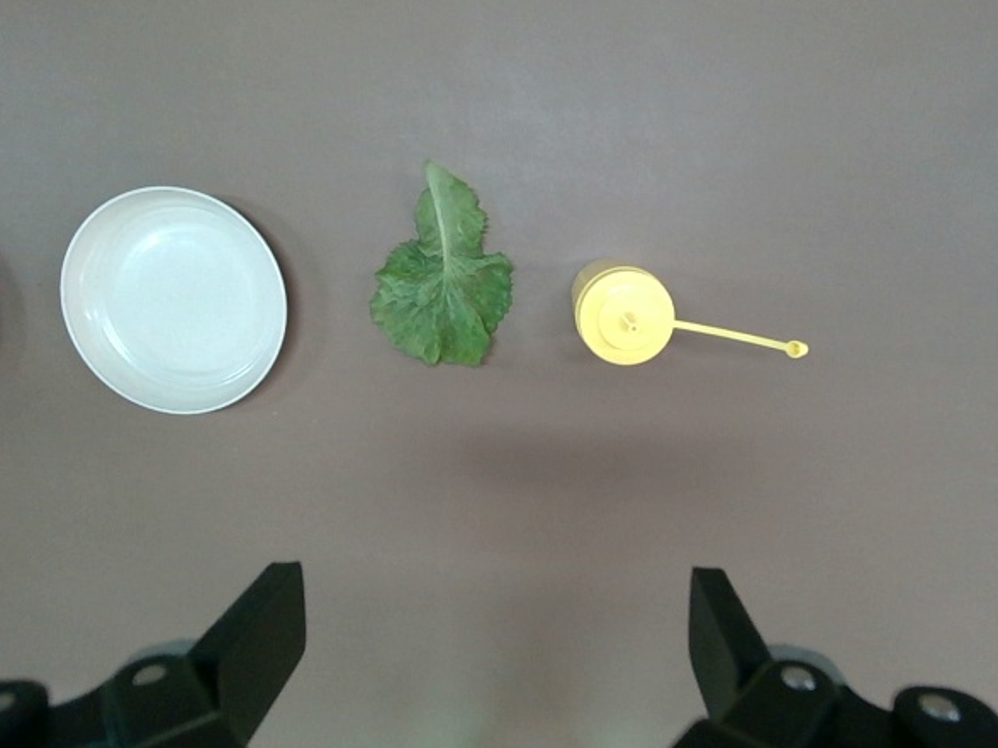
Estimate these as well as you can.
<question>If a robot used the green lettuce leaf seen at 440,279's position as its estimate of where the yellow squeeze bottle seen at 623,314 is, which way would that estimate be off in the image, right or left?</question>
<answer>left</answer>
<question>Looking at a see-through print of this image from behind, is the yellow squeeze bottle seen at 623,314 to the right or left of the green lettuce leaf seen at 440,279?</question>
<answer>left</answer>
